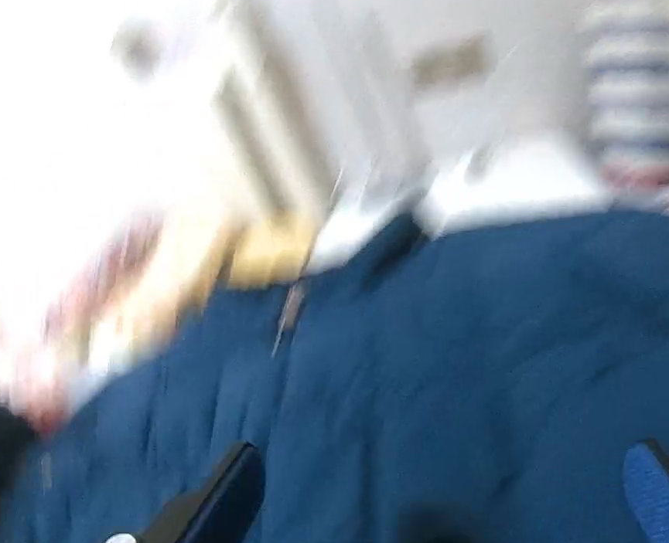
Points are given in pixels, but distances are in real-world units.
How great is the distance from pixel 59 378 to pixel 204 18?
2.758ft

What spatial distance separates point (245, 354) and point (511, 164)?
712 millimetres

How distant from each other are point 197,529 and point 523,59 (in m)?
1.018

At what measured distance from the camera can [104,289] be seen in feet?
3.040

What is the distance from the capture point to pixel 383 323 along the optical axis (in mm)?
242

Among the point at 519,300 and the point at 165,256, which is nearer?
the point at 519,300

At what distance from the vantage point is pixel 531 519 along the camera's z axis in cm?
11.6

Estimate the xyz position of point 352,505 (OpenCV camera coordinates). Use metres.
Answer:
(0.003, 0.082, 0.154)

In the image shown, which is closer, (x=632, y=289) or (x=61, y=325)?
(x=632, y=289)

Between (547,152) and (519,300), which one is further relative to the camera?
(547,152)

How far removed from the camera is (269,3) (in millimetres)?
917

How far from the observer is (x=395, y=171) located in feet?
3.447

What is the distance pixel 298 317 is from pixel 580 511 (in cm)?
21.0

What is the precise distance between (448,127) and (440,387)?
899 mm

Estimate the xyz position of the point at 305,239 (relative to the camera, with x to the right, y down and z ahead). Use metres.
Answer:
(-0.059, -0.064, 0.963)

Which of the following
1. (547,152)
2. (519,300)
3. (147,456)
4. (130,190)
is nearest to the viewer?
(519,300)

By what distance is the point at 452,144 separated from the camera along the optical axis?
998 mm

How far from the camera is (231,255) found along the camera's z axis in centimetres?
105.4

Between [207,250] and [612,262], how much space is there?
3.022 ft

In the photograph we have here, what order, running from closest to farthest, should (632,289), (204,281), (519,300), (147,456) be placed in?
(632,289) → (519,300) → (147,456) → (204,281)

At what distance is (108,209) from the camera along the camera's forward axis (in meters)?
1.208

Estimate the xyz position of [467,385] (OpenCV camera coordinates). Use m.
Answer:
(0.051, 0.044, 0.176)

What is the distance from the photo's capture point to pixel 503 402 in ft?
0.523
